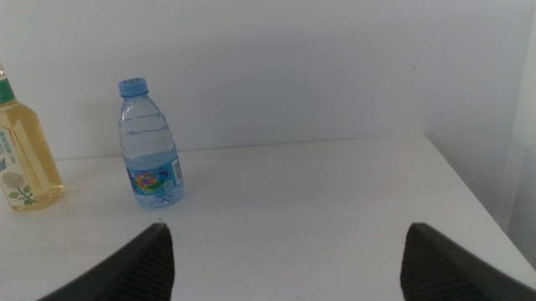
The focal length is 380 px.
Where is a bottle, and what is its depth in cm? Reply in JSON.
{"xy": [147, 143], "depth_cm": 47.5}
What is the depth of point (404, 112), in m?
0.628
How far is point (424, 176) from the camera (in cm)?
51.9
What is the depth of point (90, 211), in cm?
51.6
